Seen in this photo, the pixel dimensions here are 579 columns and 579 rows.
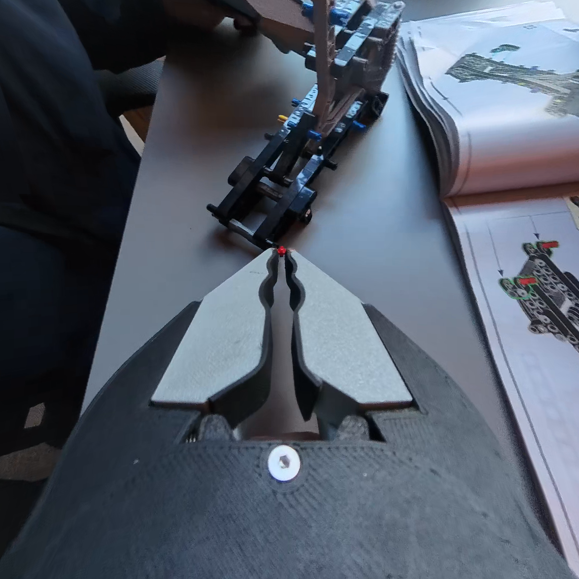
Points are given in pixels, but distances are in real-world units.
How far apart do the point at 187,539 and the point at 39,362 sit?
0.252m

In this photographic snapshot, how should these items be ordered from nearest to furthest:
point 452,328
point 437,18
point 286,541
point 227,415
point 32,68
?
point 286,541, point 227,415, point 452,328, point 32,68, point 437,18

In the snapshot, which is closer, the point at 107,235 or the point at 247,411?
the point at 247,411

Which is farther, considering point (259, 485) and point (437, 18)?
point (437, 18)

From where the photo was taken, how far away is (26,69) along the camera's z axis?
0.592ft

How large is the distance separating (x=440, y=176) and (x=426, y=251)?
0.051 m

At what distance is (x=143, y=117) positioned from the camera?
91.0 centimetres

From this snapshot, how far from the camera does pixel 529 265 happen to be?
15.4 cm

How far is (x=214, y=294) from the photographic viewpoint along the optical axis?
0.099 metres

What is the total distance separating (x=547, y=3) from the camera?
0.723ft

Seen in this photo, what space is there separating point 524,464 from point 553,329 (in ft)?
0.222

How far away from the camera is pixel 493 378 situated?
0.464 feet

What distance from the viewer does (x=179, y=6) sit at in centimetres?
22.8

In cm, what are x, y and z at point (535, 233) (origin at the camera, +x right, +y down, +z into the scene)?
(14.2, -3.3, 15.8)

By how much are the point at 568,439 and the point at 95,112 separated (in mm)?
393

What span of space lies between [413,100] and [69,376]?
14.65 inches

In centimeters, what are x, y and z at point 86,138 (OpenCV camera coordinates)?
(-17.8, -13.3, 22.5)

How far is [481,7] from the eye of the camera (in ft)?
0.760

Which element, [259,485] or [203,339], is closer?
[259,485]

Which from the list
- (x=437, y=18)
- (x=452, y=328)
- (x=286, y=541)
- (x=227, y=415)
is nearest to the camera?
(x=286, y=541)

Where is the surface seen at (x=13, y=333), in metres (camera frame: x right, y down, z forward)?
(-0.199, 0.031, 0.190)

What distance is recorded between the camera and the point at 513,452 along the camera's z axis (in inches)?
5.16

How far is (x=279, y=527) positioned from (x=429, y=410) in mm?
41
